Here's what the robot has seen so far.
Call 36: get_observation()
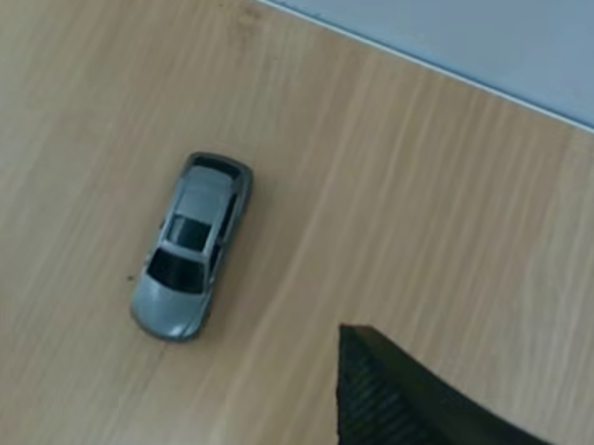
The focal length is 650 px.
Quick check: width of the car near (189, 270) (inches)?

0.9

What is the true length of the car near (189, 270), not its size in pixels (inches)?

2.6

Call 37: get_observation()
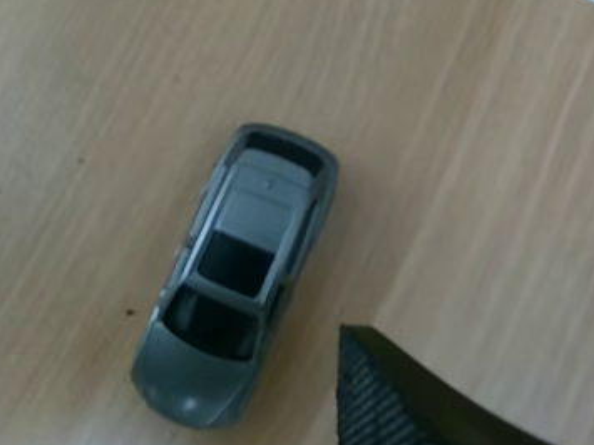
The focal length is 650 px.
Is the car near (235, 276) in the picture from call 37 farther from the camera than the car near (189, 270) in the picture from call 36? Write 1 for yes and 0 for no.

0

